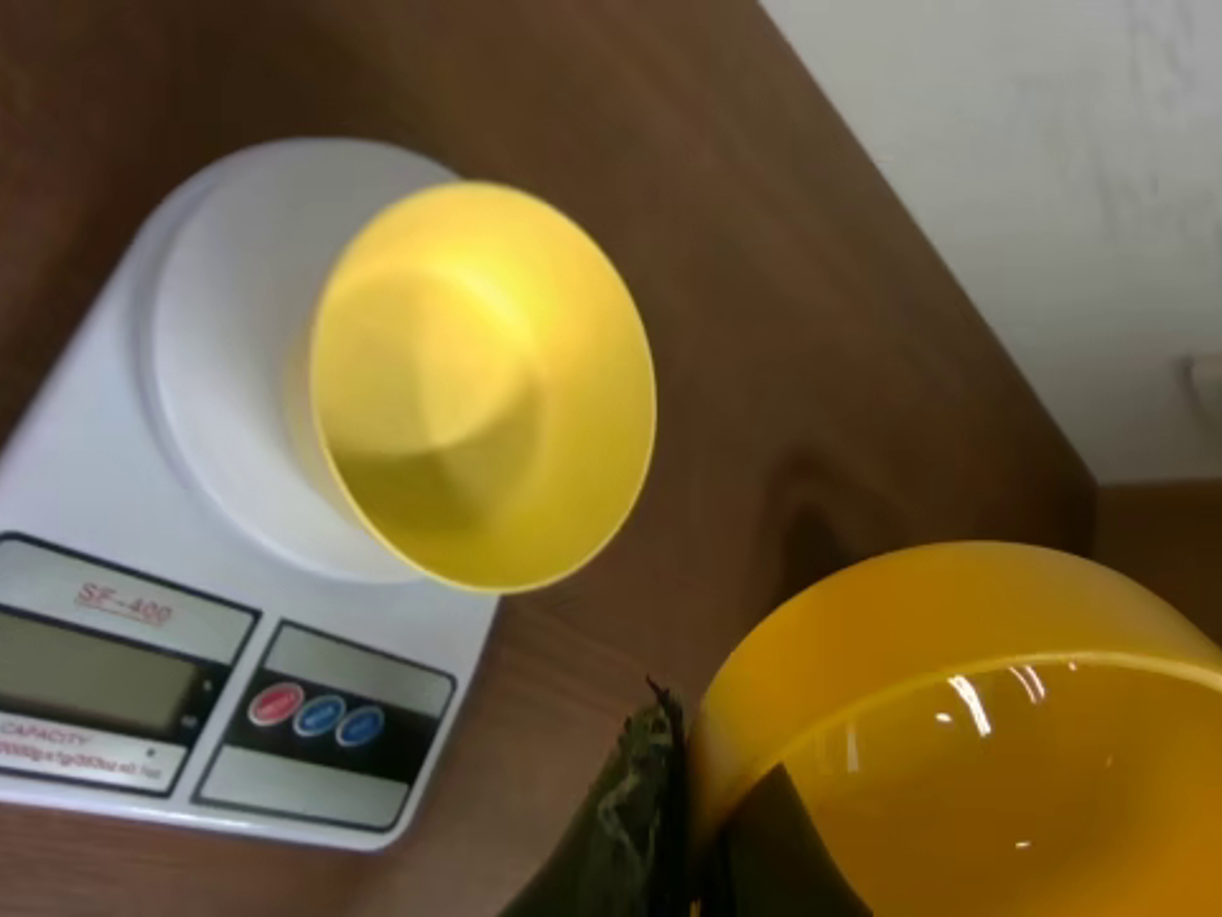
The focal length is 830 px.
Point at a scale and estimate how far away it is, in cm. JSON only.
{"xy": [187, 663], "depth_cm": 23.2}
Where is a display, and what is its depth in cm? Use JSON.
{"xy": [34, 666], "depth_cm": 20.8}
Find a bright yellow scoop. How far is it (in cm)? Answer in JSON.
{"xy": [482, 370], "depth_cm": 28.6}
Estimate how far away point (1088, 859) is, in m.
0.123
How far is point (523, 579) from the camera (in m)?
0.248
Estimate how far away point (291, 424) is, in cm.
23.4
